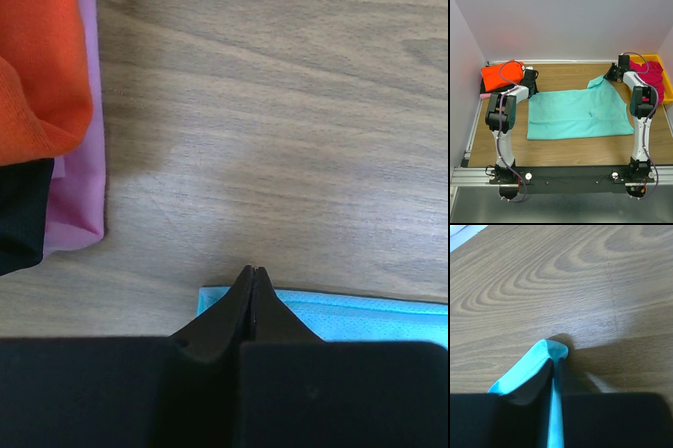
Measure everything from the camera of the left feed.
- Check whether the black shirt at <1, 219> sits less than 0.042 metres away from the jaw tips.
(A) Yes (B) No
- (B)
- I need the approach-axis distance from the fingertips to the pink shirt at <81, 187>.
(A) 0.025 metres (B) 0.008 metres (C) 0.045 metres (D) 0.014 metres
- (A)
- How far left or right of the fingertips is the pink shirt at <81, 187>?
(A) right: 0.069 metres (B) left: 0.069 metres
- (B)
